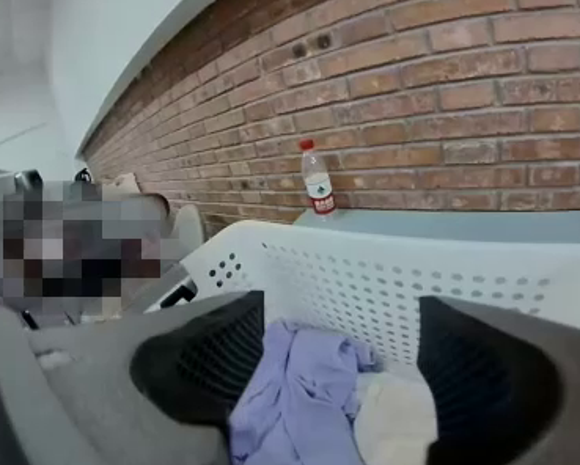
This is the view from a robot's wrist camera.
Distance of the surface at (x=426, y=211) from the lens? Round it. Tell me briefly. Answer: About 21 inches.
How far is it from the surface at (x=426, y=211) over to the surface at (x=148, y=145)? Round it. Tell me briefly. Answer: Just about 57 inches.
Nearer to camera: the surface at (x=337, y=292), or the surface at (x=148, y=145)? Answer in a sentence. Answer: The surface at (x=337, y=292) is closer.
